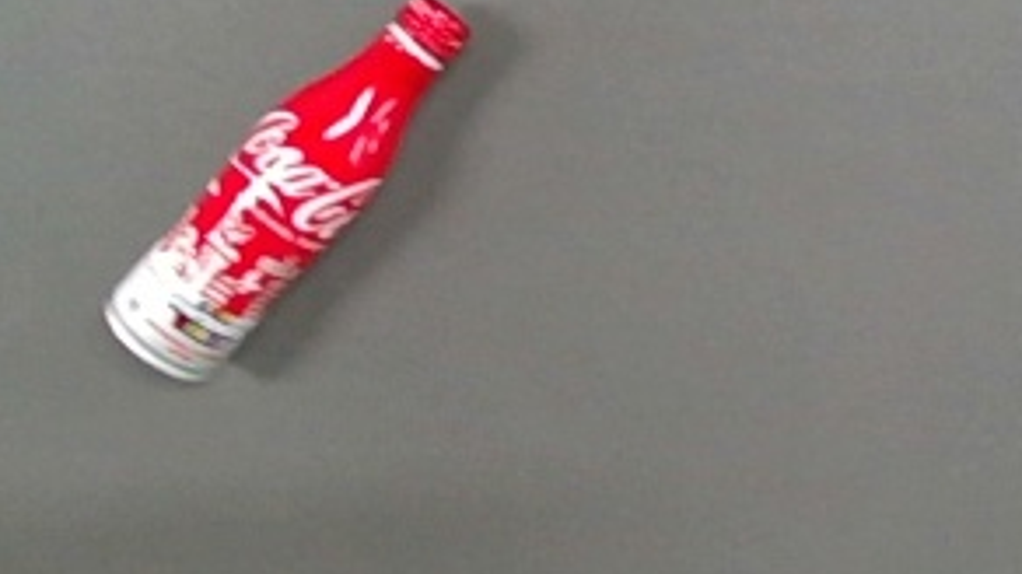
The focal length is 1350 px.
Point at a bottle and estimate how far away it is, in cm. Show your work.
Location: (313, 159)
Edges: (144, 358), (447, 5)
Size in pixels = sqrt((447 - 144)^2 + (358 - 5)^2) = 465 px
Real size ≈ 19.6 cm
Distance from the camera = focal length * real size / size in pixels = 1350 * 19.6 / 465 = 56.9 cm
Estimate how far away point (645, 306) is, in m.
0.589
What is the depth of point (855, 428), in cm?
59.3
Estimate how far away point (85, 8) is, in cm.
57.4
